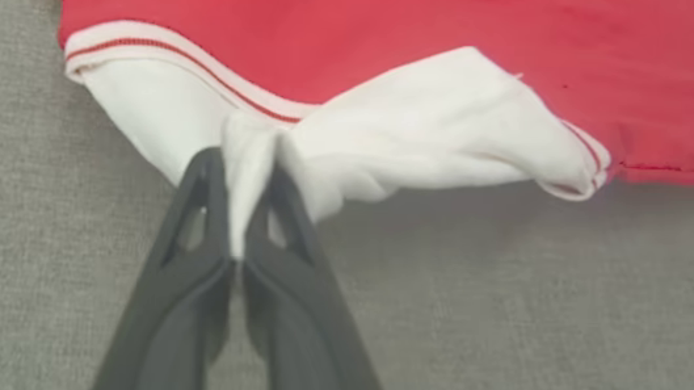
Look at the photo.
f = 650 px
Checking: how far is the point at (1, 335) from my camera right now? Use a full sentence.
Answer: In camera coordinates, the point at (1, 335) has a depth of 164 millimeters.
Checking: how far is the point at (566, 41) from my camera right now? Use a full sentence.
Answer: In camera coordinates, the point at (566, 41) has a depth of 318 millimeters.
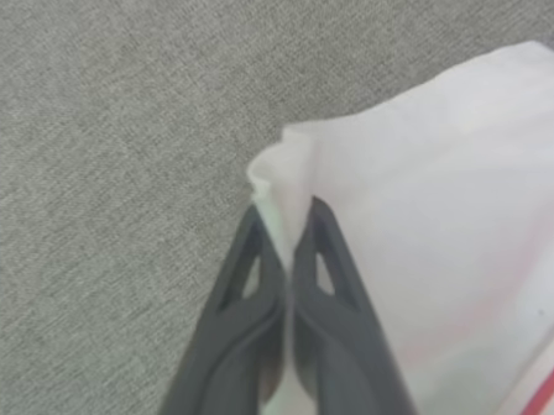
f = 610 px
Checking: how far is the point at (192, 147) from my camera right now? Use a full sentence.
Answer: In camera coordinates, the point at (192, 147) has a depth of 185 millimeters.
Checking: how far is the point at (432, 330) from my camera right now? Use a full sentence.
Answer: In camera coordinates, the point at (432, 330) has a depth of 162 millimeters.
